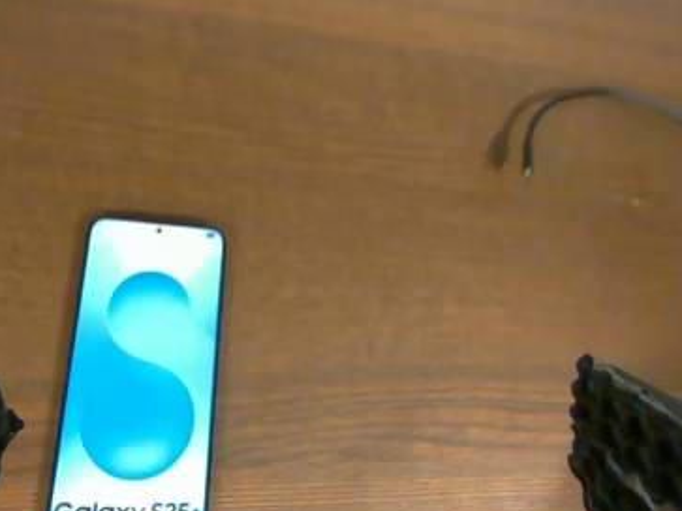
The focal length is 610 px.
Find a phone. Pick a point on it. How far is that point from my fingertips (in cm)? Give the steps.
Where the fingertips would meet: pixel (288, 400), depth: about 9.5 cm
Phone: pixel (136, 419), depth: about 30.5 cm
Ahead = object depth - fingertip depth = 30.5 - 9.5 = 21.0 cm
Right of the fingertips: about -7.8 cm
Down from the fingertips: about 8.4 cm
Distance = sqrt(ahead^2 + right^2 + down^2) = sqrt(21.0^2 + (-7.8)^2 + 8.4^2) = 23.9 cm
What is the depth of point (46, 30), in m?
0.369
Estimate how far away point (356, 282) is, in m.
0.370
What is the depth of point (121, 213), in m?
0.345
